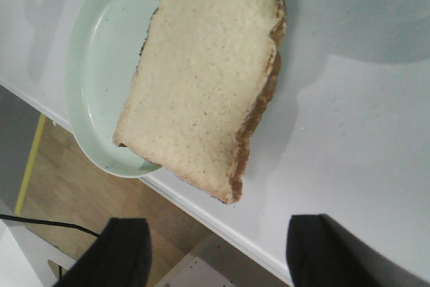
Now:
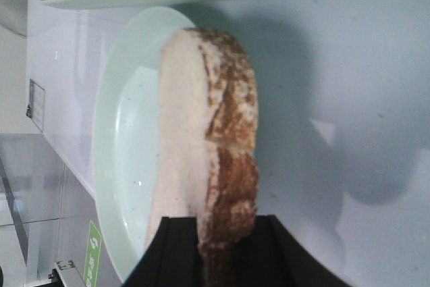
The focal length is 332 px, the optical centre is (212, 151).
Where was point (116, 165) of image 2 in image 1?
[85, 77]
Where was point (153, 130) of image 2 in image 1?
[133, 45]
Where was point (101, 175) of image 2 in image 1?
[70, 83]
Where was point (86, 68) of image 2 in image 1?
out of view
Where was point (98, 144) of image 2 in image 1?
[71, 55]
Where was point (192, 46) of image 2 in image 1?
out of view
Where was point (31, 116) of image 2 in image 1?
out of view
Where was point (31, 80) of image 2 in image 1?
out of view
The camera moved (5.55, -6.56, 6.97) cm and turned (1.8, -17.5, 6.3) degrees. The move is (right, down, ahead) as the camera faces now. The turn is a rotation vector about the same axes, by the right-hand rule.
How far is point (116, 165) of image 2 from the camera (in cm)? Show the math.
In image 1: (85, 77)
Lens distortion: small
Without the rotation = (85, 77) rotated by (-1.8, 17.5, -6.3) degrees = (186, 100)
Shift in x = 186 - 116 = 70 px
Pixels from centre = 186 - 212 = -26 px
Depth = (focal length · move right - pixels from centre · move ahead) / shift = (332 · 5.55 - (-26) · 6.97) / 70 = (1842.6 - (-181.22)) / 70 = 2023.82 / 70 = 28.9 cm
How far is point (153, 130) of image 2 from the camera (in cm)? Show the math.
In image 1: (133, 45)
Lens distortion: small
Without the rotation = (133, 45) rotated by (-1.8, 17.5, -6.3) degrees = (226, 63)
Shift in x = 226 - 153 = 73 px
Pixels from centre = 226 - 212 = 14 px
Depth = (focal length · move right - pixels from centre · move ahead) / shift = (332 · 5.55 - 14 · 6.97) / 73 = (1842.6 - 97.58) / 73 = 1745.02 / 73 = 23.9 cm
